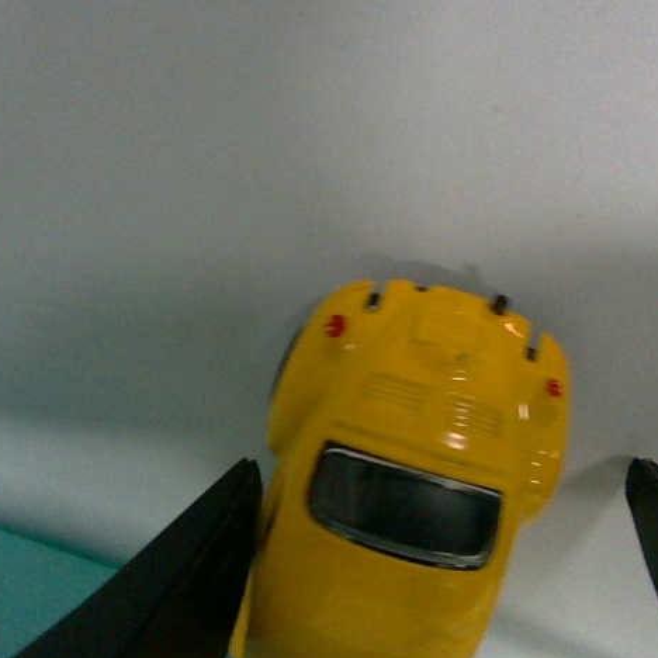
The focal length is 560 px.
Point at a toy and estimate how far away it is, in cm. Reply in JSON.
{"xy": [418, 429], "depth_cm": 7.7}
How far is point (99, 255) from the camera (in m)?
0.104
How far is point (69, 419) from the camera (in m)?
0.119
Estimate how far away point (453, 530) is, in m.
0.077
